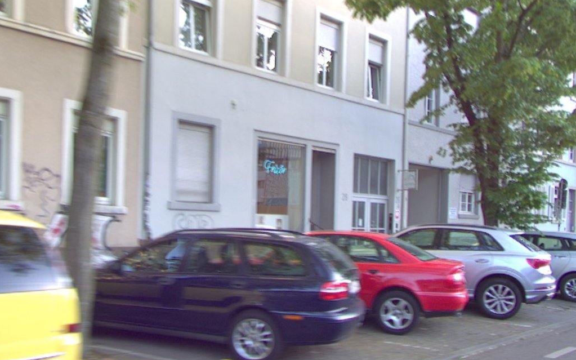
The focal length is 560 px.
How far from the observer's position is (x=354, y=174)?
55.6 feet

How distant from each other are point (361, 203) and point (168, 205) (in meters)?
9.09

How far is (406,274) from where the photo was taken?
8.34m

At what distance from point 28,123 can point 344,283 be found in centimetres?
674

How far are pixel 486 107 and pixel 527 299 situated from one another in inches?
167

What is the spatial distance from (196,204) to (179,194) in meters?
0.43

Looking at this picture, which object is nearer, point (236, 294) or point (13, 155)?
point (236, 294)

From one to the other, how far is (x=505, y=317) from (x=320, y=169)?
7699 millimetres

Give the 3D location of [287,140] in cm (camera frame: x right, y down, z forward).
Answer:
(-5, -99, 1497)

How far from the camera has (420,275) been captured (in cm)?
830

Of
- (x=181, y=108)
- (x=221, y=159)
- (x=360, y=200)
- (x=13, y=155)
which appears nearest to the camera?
(x=13, y=155)

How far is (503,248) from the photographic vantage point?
34.1ft

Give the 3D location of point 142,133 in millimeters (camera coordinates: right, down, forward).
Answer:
(-3066, -950, 11618)

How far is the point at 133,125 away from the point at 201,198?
2.41 meters

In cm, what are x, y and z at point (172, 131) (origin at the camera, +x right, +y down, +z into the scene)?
(-255, -102, 1215)

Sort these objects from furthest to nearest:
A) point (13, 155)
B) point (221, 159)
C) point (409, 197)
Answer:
point (409, 197), point (221, 159), point (13, 155)

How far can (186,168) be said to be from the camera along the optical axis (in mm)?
12586

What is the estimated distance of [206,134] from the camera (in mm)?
13067

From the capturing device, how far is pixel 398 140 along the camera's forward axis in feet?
61.4

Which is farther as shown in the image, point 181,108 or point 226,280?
point 181,108

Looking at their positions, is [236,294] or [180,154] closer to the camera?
[236,294]

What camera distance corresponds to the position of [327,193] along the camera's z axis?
16.6m

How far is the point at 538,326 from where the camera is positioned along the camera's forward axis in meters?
9.48
